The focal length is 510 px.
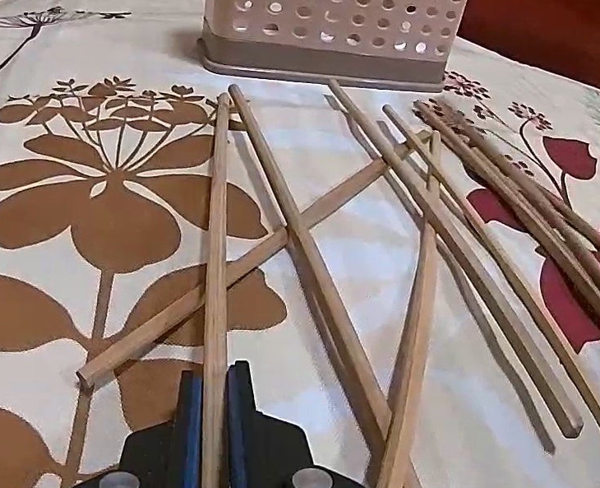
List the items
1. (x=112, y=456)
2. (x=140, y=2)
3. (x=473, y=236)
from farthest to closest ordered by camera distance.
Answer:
(x=140, y=2), (x=473, y=236), (x=112, y=456)

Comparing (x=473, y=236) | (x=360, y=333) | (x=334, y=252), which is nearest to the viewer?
(x=360, y=333)

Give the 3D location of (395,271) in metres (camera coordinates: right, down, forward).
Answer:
(0.039, 0.011, 0.201)

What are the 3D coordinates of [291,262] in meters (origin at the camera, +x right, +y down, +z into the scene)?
(-0.003, 0.007, 0.191)

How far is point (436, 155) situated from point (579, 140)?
19.6 centimetres

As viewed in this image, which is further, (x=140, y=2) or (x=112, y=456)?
(x=140, y=2)

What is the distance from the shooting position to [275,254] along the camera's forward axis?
0.632 feet

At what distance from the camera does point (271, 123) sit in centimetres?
27.3

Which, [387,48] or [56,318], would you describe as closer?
[56,318]

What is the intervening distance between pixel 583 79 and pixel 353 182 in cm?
69.1

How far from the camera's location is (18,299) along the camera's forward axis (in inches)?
5.84

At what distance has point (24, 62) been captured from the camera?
0.285m

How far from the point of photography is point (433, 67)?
35.9 centimetres

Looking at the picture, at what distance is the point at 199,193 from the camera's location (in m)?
0.212

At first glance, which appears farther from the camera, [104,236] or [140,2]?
[140,2]

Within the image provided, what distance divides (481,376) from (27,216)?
18.3 cm

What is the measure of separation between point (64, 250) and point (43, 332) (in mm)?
38

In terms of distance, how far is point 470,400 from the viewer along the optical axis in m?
0.161

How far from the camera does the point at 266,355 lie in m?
0.158

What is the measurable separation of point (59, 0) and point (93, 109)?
0.321 metres

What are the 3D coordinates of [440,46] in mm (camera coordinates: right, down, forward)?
(110, -146, 349)

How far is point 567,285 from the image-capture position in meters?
0.222

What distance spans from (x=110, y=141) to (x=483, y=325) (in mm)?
189
